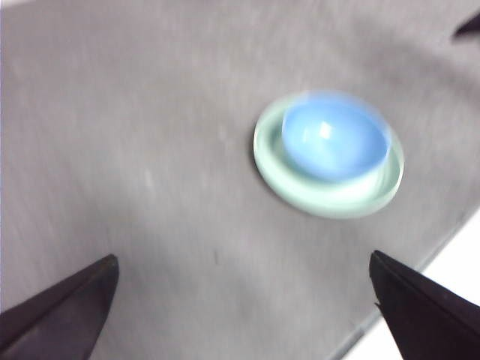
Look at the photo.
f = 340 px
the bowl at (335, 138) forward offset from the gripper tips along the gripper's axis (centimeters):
36.3
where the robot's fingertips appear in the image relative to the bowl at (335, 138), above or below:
below
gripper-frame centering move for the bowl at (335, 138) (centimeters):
12.5 to the right / 4.1 down
